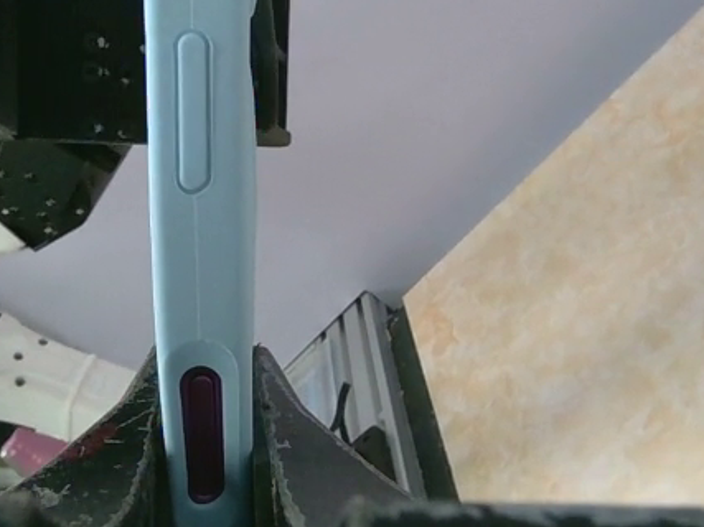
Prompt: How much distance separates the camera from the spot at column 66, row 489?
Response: 7.3 cm.

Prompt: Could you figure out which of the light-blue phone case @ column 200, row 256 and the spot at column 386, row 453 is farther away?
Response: The spot at column 386, row 453.

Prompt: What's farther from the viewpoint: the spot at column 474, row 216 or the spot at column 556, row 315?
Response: The spot at column 474, row 216.

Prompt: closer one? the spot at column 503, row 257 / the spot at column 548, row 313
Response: The spot at column 548, row 313.

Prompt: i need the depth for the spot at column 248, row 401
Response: 8.9 cm.

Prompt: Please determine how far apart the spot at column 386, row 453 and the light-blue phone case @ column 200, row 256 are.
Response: 54.7 cm.

